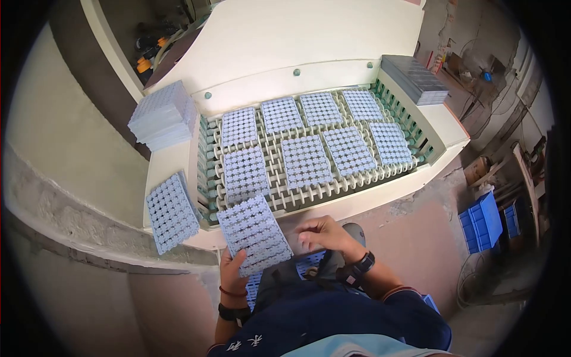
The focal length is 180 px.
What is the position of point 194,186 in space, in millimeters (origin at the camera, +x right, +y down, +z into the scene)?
(-218, 34, 424)

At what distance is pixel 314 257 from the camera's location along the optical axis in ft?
3.846

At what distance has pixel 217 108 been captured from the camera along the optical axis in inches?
22.59

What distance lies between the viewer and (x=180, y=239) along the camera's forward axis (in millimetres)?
317

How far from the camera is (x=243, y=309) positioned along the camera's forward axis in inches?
12.45

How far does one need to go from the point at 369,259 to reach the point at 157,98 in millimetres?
648

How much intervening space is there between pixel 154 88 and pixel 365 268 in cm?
77.8

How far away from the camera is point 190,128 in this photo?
0.444m

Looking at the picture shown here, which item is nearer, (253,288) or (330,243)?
(330,243)

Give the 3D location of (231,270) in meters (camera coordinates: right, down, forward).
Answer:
(-0.104, 0.205, 0.335)

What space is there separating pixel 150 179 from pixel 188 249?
2.251 feet

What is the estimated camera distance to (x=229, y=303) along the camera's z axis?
1.058 ft

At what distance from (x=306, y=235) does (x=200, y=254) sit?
3.349ft

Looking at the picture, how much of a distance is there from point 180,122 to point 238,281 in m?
0.403

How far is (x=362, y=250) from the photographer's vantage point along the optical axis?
33.8 centimetres

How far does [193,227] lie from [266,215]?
158mm

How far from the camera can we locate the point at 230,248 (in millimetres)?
364

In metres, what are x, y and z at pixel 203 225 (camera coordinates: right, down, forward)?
(-0.195, 0.135, 0.423)

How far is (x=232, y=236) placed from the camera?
376 millimetres
